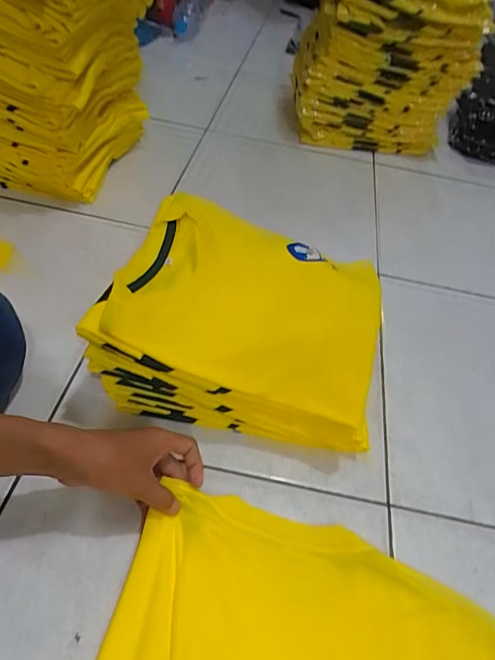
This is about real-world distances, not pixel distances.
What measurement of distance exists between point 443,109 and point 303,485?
0.755 metres

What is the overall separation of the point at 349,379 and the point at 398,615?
0.229 meters

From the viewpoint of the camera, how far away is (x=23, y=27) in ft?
1.808

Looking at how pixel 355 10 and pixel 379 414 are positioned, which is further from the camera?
pixel 355 10

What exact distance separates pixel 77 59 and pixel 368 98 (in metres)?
0.517

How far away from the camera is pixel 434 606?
16.45 inches

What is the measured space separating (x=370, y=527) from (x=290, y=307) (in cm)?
25.2

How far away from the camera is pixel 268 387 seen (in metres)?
0.460

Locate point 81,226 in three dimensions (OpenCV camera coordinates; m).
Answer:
(-0.282, -0.177, 0.743)

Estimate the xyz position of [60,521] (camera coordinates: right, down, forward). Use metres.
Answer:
(-0.188, 0.192, 0.438)

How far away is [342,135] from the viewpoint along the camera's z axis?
0.897 m

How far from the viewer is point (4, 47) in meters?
0.579

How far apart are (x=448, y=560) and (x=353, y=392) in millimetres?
192

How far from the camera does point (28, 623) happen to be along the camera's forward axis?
38.2 centimetres

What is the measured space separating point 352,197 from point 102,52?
63.3cm

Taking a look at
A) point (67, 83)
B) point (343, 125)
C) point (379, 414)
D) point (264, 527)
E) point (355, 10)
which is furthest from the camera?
point (343, 125)

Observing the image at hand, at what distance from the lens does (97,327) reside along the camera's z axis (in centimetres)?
42.7

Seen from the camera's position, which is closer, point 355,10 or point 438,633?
point 438,633

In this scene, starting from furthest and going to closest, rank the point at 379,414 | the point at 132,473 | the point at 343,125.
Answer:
1. the point at 343,125
2. the point at 379,414
3. the point at 132,473

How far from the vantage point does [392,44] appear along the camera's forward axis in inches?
28.86

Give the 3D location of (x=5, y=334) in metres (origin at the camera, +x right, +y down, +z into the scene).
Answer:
(-0.259, 0.005, 0.467)

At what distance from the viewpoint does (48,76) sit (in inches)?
23.29

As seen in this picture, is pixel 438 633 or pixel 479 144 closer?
pixel 438 633
